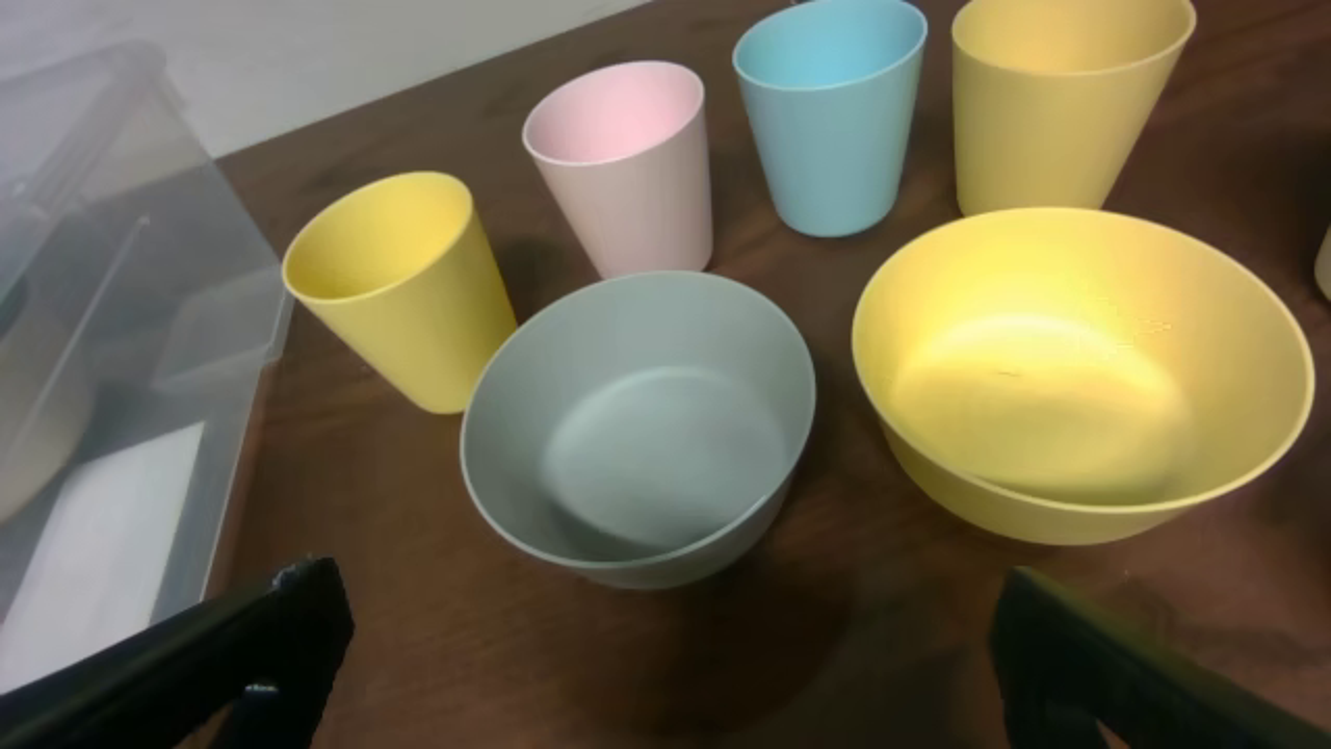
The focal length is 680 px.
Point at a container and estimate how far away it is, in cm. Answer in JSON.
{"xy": [146, 308], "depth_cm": 27.5}
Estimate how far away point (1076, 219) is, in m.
0.23
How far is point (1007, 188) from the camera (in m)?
0.27
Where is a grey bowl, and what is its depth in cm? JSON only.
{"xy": [639, 415], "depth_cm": 27.4}
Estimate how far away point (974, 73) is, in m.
0.24
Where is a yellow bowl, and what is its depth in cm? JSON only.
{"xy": [1084, 360], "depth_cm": 24.3}
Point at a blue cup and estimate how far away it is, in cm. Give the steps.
Pixel: (828, 53)
Endpoints: (749, 118), (909, 118)
Span in pixels = 909 - 749 = 160 px
Actual span ≈ 6.4 cm
Distance = focal length × actual span / span in pixels = 680 × 6.4 / 160 = 27.2 cm
